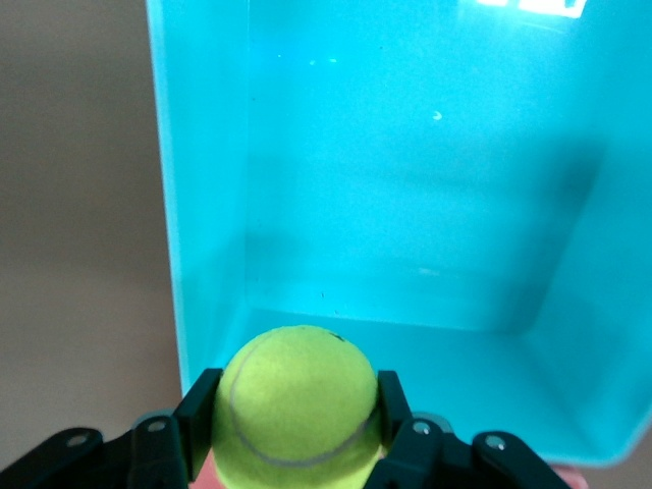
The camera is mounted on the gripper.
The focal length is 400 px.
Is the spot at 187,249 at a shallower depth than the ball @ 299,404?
no

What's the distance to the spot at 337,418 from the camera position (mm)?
128 millimetres

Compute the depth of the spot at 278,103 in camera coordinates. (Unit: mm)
234 millimetres

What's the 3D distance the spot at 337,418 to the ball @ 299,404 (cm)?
1.3 centimetres

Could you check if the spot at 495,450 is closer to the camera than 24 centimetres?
yes

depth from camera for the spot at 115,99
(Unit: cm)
23.4 centimetres

